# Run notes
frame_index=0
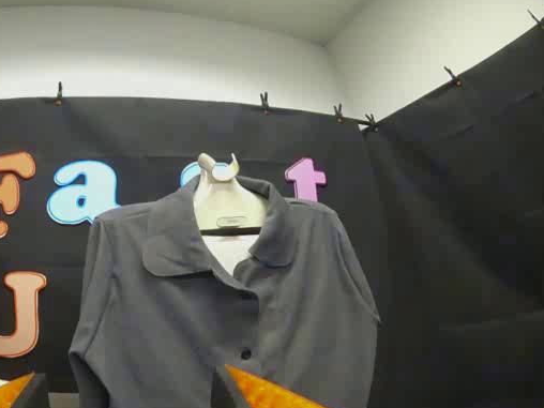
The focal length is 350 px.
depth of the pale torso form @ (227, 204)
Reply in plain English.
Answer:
Along the camera's viewing axis, the pale torso form @ (227, 204) is 549mm out.
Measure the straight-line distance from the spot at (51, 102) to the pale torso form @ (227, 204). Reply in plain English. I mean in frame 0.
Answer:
The real-world distance between the spot at (51, 102) and the pale torso form @ (227, 204) is approximately 985mm.
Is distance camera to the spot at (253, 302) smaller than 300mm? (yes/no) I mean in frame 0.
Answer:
No
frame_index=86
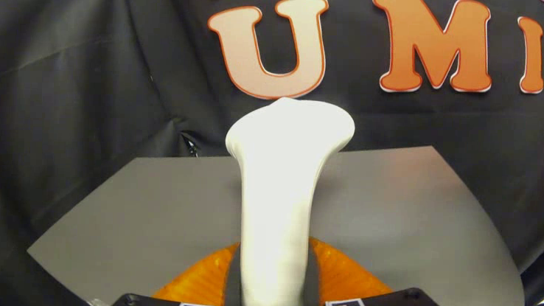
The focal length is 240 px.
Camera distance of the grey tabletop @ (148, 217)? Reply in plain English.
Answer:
Seen from the camera, the grey tabletop @ (148, 217) lies at a depth of 260mm.
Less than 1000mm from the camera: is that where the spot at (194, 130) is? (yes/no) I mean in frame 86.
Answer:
Yes
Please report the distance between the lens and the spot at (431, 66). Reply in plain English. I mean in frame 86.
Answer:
Looking through the camera, the spot at (431, 66) is about 483mm away.
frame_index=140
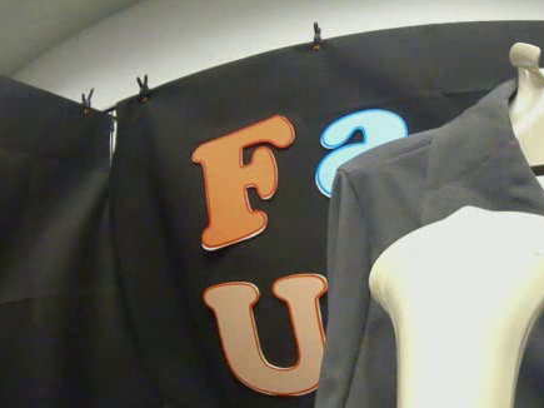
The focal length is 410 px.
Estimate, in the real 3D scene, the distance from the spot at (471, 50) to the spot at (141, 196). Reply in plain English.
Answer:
The direct distance between the spot at (471, 50) and the spot at (141, 196) works out to 1001mm.
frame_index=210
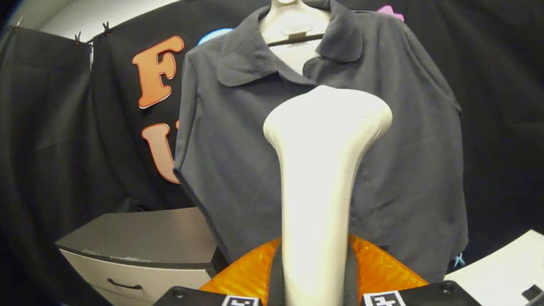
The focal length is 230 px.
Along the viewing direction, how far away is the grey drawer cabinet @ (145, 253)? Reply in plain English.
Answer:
The camera sees the grey drawer cabinet @ (145, 253) at a depth of 384mm.
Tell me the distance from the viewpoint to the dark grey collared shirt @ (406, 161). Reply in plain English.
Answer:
The range from the camera to the dark grey collared shirt @ (406, 161) is 303mm.
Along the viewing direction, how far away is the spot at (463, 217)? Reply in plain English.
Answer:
The depth at the spot at (463, 217) is 284mm.
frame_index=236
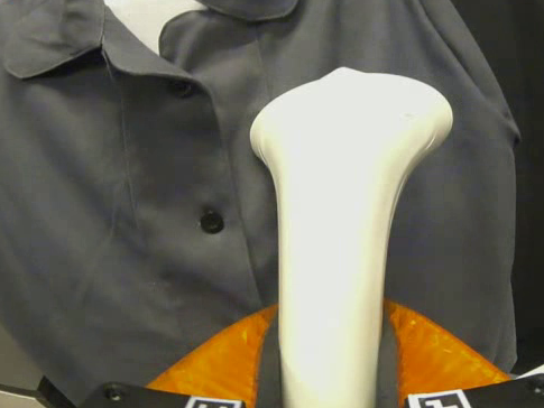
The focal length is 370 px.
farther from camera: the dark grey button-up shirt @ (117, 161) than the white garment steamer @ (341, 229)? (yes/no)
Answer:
Yes
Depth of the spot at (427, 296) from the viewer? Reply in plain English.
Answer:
Seen from the camera, the spot at (427, 296) lies at a depth of 250mm.
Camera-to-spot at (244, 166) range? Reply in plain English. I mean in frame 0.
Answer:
From where the picture was taken, the spot at (244, 166) is about 1275mm away.
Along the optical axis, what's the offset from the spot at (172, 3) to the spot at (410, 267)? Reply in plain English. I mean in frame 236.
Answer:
The distance from the camera to the spot at (410, 267) exceeds that to the spot at (172, 3) by 37mm.
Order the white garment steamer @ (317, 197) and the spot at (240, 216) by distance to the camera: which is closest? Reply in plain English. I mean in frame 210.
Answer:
The white garment steamer @ (317, 197) and the spot at (240, 216) differ in depth, and the closer of them is the white garment steamer @ (317, 197).
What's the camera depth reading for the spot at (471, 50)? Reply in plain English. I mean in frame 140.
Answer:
The z-distance from the camera to the spot at (471, 50) is 949mm.
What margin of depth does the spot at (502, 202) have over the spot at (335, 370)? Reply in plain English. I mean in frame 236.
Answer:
The depth of the spot at (502, 202) exceeds that of the spot at (335, 370) by 115mm.
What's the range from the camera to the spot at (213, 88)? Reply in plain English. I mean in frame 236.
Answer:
The spot at (213, 88) is at a depth of 220mm.
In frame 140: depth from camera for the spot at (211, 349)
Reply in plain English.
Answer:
Along the camera's viewing axis, the spot at (211, 349) is 1023mm out.
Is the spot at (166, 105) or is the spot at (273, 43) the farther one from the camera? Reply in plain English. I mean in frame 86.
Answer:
When the spot at (166, 105) and the spot at (273, 43) are compared by camera distance, the farther is the spot at (166, 105).
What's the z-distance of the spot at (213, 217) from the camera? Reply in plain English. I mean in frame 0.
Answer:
The spot at (213, 217) lies at roughly 527mm from the camera.
